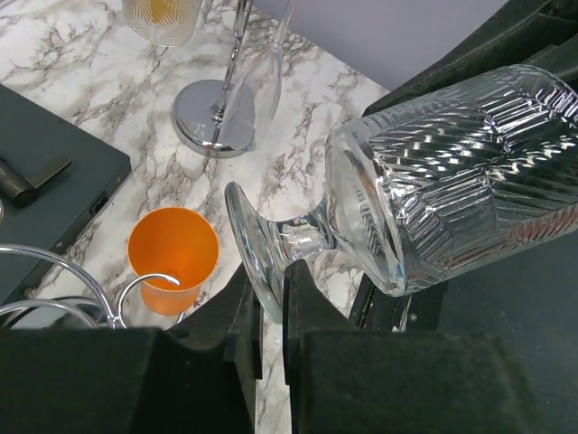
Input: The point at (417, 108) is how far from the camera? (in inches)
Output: 4.7 in
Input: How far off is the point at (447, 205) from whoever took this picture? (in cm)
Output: 10.8 cm
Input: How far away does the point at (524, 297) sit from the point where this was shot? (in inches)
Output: 25.6 in
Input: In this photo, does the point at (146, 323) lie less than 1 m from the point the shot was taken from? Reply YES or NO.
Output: YES
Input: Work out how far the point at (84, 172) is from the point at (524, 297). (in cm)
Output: 75.3 cm
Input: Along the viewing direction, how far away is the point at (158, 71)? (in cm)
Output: 59.9 cm
